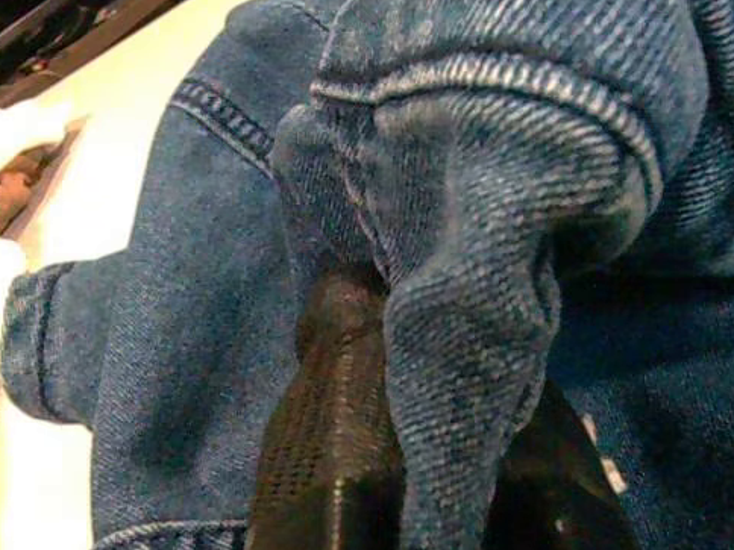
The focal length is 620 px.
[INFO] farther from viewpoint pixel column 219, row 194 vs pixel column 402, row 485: pixel column 219, row 194
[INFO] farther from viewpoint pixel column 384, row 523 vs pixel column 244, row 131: pixel column 244, row 131
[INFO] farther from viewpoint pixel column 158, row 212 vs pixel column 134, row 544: pixel column 158, row 212
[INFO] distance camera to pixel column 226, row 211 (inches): 4.8
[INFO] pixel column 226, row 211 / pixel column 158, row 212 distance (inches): 0.6
